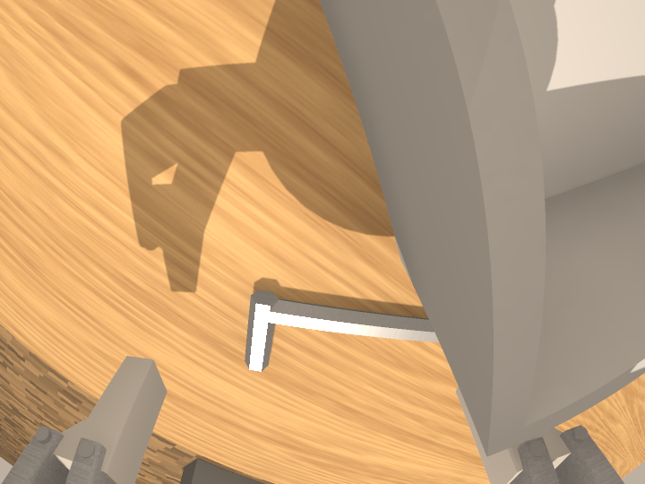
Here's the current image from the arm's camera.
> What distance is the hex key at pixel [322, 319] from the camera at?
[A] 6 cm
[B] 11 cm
B
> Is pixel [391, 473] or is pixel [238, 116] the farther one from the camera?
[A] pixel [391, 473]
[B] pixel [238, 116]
A
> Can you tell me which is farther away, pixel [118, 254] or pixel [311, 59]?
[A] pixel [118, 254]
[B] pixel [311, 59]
A
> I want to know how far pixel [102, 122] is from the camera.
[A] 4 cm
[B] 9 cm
B
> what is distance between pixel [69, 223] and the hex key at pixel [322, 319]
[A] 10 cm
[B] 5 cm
A
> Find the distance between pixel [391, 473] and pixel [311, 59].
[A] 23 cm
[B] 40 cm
A
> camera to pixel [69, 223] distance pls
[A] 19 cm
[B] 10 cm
B
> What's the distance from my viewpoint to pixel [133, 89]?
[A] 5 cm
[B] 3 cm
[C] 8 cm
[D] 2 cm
C
